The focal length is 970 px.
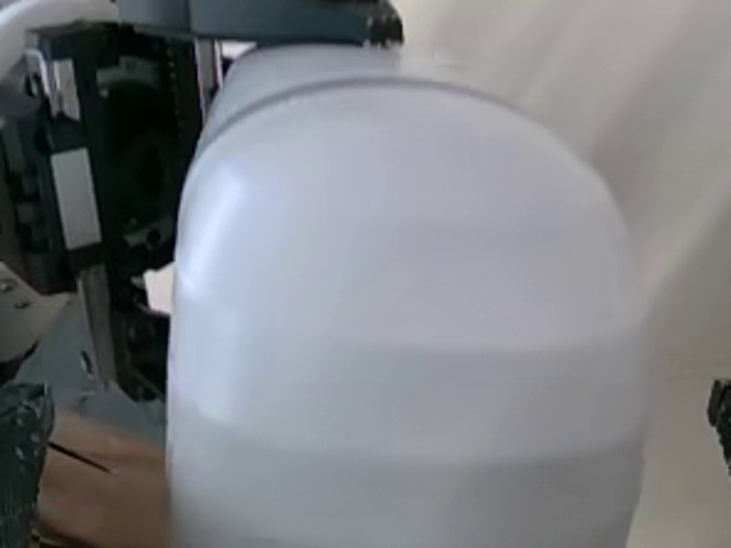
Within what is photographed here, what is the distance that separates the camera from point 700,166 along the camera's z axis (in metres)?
0.22

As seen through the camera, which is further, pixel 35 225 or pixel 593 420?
pixel 35 225

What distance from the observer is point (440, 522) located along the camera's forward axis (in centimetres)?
8.3

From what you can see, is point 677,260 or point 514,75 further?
point 514,75

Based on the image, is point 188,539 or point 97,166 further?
point 97,166

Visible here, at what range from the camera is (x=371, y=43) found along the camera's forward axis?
13.8 centimetres

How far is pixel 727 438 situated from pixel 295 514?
0.142ft

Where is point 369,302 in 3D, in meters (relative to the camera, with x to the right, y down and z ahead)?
(0.000, 0.002, 0.083)

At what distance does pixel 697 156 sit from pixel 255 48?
113mm

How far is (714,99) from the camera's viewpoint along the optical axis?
8.76 inches

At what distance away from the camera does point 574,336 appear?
0.09m

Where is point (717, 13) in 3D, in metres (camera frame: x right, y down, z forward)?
(0.081, -0.060, 0.235)

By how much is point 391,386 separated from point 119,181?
0.383 ft

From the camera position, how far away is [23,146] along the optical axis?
0.17 metres

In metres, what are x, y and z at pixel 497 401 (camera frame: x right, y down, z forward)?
(0.011, 0.011, 0.084)

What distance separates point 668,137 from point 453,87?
143mm

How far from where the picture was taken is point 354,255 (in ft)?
0.28

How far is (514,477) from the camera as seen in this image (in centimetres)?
8.5

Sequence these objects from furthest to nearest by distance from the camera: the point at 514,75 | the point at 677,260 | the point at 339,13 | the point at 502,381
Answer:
the point at 514,75, the point at 677,260, the point at 339,13, the point at 502,381

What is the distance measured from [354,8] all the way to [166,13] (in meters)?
0.04

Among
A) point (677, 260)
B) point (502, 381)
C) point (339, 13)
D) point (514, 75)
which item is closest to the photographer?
point (502, 381)

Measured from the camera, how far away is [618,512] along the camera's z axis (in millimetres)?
91
